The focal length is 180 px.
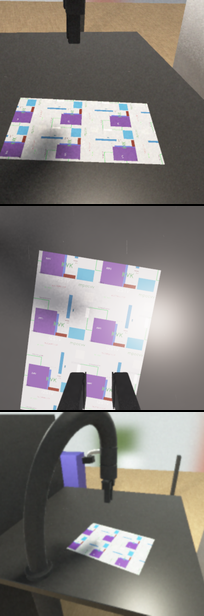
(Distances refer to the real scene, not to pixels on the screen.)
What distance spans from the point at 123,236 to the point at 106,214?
0.046 meters

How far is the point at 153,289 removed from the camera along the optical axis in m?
0.302

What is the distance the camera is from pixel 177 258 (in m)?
0.294

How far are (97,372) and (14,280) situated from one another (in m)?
0.222

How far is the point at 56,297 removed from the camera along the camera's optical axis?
314 millimetres

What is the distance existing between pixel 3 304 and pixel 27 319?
2.02 inches

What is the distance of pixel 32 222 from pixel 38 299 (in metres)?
0.131

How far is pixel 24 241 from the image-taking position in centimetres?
30.7

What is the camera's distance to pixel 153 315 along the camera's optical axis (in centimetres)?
30.7

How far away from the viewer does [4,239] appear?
0.308 m

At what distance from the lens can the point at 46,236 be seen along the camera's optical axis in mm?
303

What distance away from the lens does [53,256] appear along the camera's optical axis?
0.306m

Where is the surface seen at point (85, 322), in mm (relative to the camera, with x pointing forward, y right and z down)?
(315, -29, 26)

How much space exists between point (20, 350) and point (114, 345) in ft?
0.566

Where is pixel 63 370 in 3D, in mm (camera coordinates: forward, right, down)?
(328, -71, 115)

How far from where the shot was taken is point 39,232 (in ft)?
0.995

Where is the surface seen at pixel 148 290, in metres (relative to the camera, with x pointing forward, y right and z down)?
(0.303, 0.081, -0.029)
